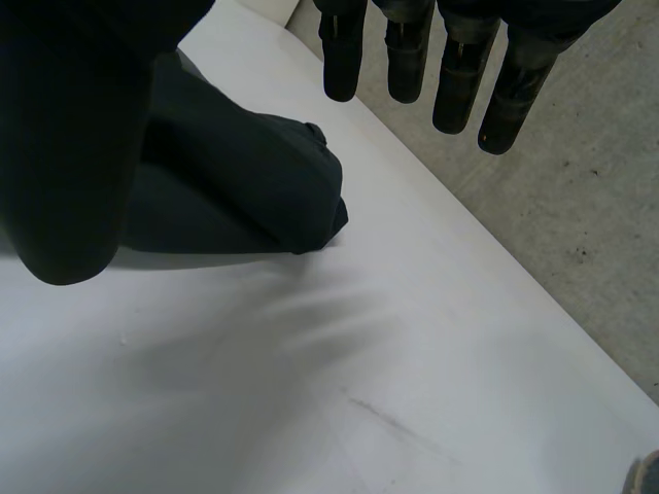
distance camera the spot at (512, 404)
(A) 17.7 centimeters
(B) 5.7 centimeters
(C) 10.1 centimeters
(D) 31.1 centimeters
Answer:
D
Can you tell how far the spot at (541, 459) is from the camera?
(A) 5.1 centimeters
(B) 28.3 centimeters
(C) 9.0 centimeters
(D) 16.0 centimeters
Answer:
B
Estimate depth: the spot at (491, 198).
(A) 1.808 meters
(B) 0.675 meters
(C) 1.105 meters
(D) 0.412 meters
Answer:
B
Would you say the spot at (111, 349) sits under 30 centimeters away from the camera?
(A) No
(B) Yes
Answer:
B
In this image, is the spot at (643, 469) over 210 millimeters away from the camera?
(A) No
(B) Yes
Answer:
B
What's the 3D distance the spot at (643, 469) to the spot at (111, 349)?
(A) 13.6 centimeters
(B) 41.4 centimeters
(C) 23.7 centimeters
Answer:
B
